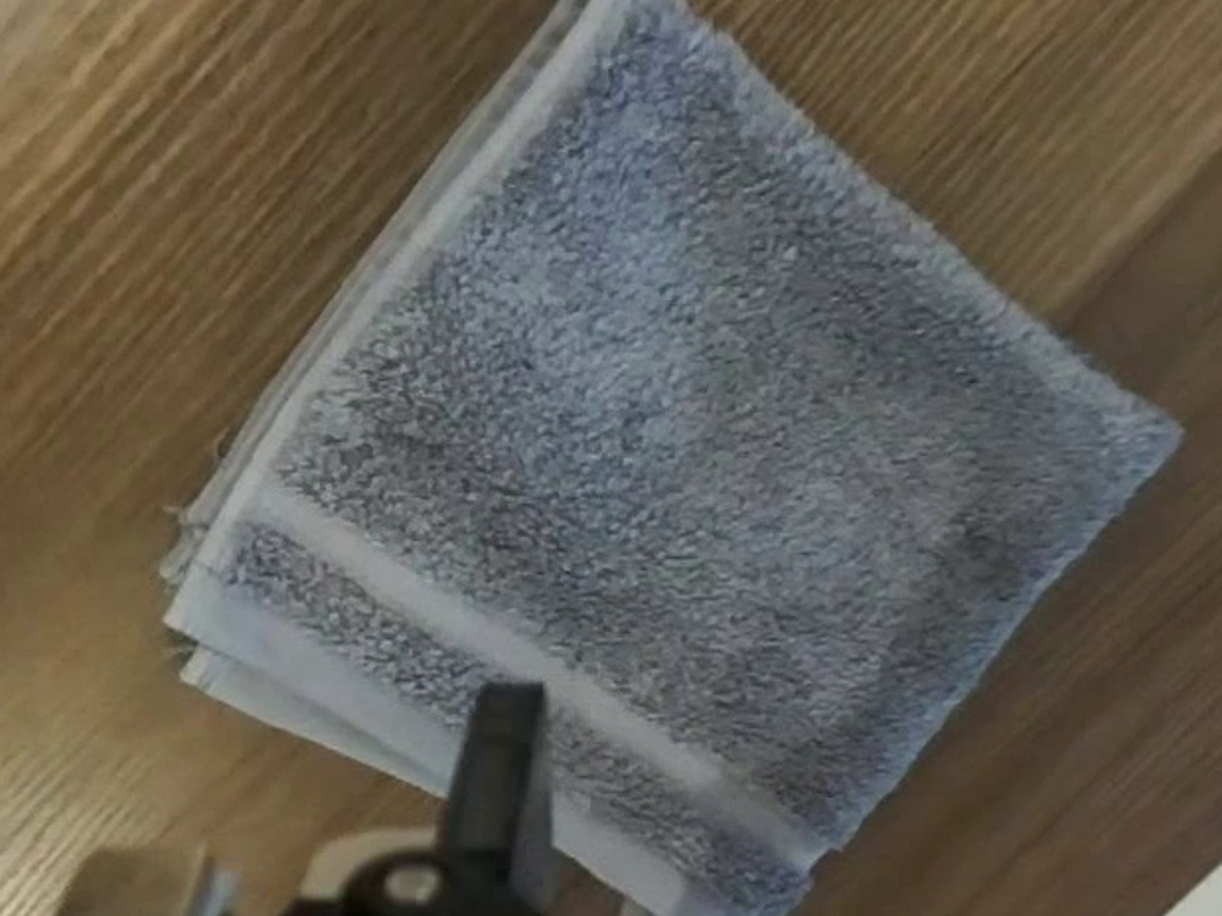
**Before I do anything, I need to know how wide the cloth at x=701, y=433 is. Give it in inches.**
My estimate is 6.5 in.

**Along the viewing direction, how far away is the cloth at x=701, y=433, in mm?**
Somewhere near 305 mm.

